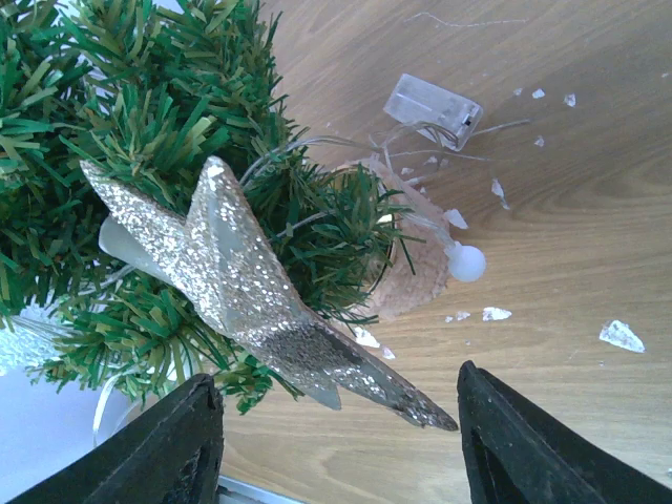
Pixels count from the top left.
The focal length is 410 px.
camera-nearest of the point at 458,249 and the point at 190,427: The point at 190,427
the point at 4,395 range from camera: 0.655 metres
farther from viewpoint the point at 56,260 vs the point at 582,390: The point at 582,390
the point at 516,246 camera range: 0.248 metres
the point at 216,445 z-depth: 0.084 metres
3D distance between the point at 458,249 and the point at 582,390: 0.112 metres
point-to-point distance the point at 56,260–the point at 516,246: 0.231 metres
